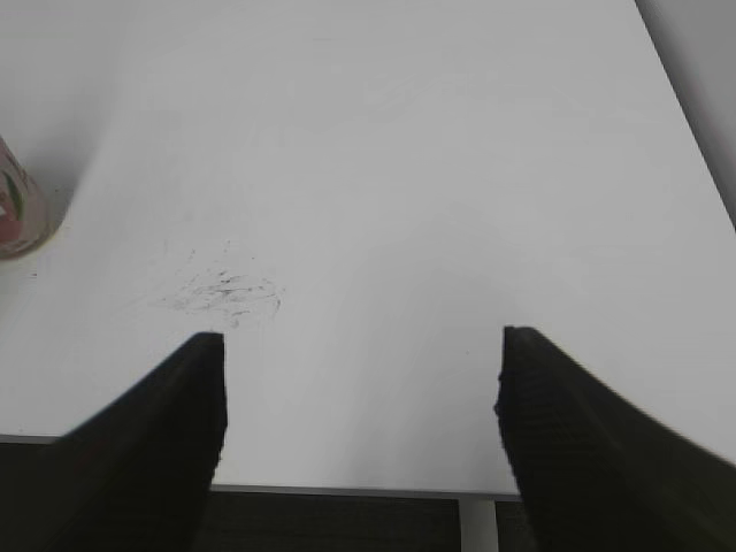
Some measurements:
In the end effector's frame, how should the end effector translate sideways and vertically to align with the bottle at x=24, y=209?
22.8 cm left, then 6.0 cm down
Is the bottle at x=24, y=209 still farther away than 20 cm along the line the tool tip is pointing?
yes
